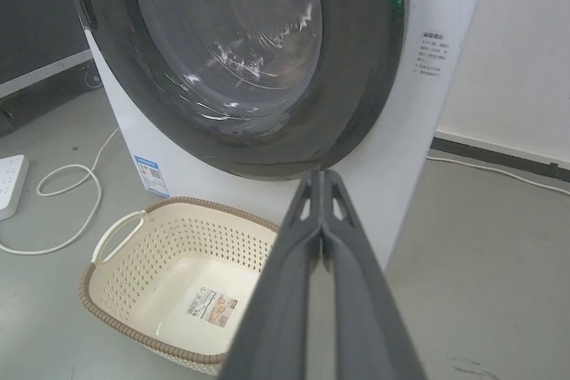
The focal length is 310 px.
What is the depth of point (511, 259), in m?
0.70
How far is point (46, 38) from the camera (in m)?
1.00
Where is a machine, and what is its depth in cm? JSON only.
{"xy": [277, 41], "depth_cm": 45.1}
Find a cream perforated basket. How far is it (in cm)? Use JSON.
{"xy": [168, 288], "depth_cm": 60.7}
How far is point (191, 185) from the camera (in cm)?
68.4
